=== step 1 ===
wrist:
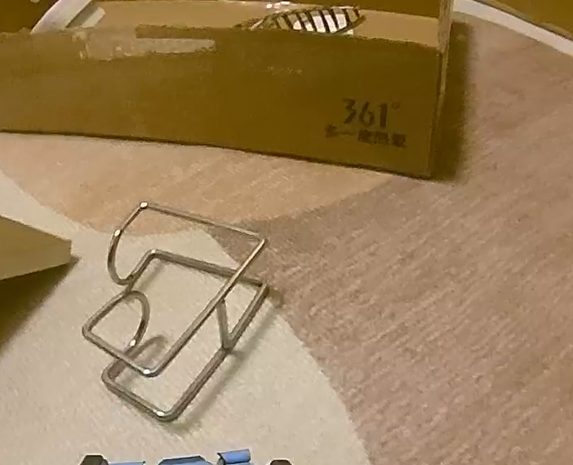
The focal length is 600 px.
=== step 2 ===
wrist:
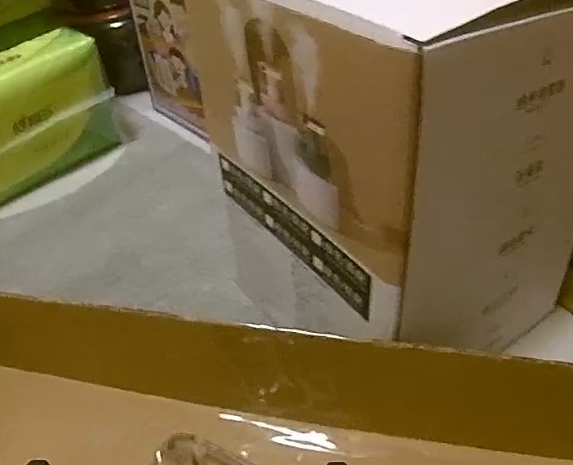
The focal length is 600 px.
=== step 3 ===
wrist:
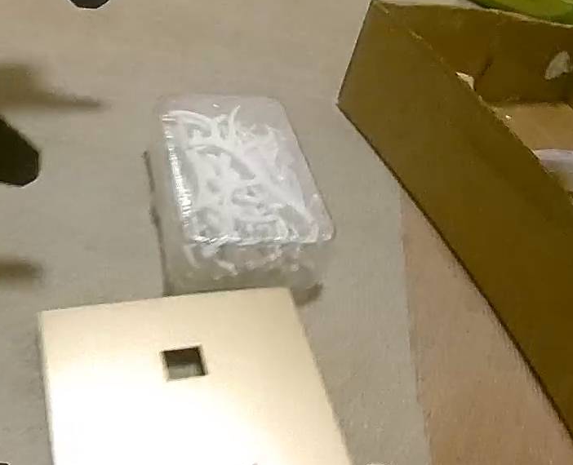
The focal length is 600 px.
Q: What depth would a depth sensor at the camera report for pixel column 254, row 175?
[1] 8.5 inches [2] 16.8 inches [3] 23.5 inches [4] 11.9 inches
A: 1
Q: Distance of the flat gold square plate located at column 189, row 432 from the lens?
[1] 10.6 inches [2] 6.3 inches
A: 2
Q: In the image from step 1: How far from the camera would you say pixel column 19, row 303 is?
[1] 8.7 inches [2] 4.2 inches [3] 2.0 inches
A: 1
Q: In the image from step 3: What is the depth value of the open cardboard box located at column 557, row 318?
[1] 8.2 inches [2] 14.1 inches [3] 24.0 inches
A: 1
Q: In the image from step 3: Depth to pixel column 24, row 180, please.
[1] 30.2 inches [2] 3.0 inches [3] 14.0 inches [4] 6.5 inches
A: 4
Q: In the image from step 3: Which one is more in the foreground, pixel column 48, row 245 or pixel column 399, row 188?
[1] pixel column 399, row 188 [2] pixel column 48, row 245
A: 2
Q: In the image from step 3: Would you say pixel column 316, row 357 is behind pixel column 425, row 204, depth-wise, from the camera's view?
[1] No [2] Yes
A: 1
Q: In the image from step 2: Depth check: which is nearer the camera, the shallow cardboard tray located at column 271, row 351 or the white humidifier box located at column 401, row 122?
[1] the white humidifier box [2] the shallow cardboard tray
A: 1
